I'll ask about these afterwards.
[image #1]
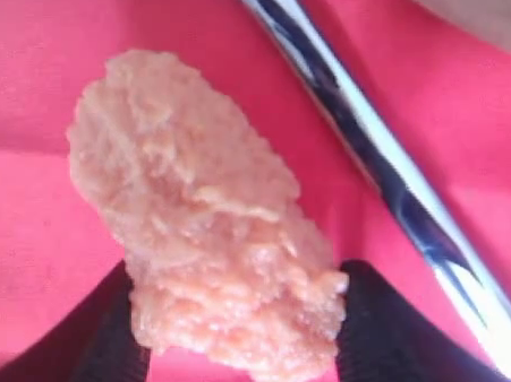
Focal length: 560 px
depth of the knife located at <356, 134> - 119 millimeters
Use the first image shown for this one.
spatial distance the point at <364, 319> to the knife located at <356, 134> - 40 millimeters
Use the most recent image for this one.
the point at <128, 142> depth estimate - 102 millimeters
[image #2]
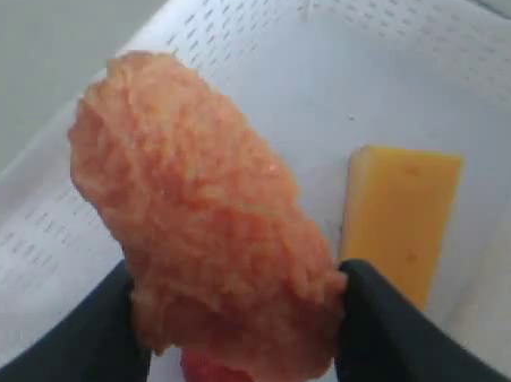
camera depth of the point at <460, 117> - 253 millimeters
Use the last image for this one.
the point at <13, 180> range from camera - 148 millimeters
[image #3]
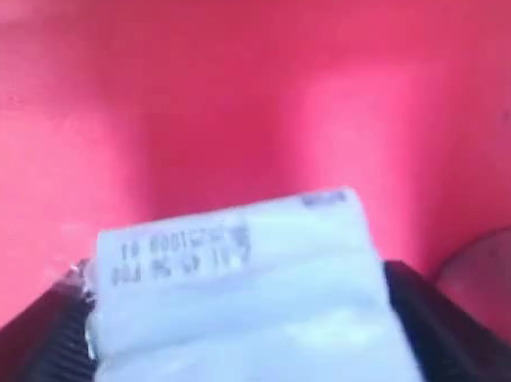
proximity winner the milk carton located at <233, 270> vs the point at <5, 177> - the milk carton located at <233, 270>
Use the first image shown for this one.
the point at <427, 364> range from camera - 78 millimeters
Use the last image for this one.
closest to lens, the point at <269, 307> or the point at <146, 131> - the point at <269, 307>
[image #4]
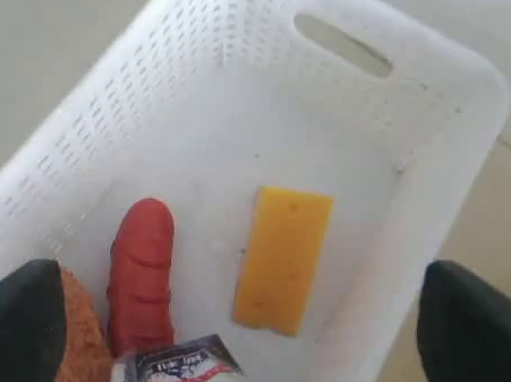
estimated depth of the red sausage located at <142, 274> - 249 millimeters
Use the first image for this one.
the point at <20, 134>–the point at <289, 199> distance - 65 millimeters
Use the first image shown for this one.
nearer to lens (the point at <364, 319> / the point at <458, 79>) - the point at <364, 319>
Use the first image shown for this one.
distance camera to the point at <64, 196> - 131 millimeters
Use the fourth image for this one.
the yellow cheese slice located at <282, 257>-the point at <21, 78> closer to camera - the yellow cheese slice located at <282, 257>
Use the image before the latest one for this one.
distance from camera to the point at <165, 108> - 142 millimeters
